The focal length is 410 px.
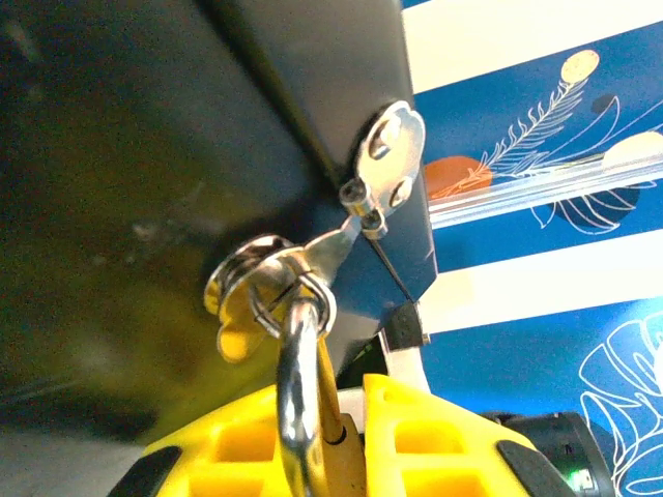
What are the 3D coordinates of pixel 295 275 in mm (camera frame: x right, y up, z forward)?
(-7, -5, 74)

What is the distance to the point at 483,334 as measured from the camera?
67.4 cm

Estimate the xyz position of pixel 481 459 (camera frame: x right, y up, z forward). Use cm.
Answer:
(2.2, -3.1, 5.9)

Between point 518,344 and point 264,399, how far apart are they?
664mm

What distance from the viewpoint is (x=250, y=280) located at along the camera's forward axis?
7.1 cm

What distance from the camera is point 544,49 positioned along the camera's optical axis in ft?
1.756

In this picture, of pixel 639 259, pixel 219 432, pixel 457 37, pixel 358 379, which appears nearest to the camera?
pixel 219 432

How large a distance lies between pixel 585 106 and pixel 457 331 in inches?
16.04

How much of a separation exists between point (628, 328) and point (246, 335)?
28.46 inches

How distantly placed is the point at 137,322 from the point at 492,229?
78.0 centimetres

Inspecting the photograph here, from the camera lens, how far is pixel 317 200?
76 mm

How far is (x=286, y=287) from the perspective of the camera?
7.5cm

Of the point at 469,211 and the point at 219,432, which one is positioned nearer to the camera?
the point at 219,432

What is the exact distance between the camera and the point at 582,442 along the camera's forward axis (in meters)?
0.211

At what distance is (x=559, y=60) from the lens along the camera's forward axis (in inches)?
21.69

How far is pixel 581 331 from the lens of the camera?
2.080ft

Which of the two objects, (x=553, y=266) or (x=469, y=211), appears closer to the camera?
(x=553, y=266)
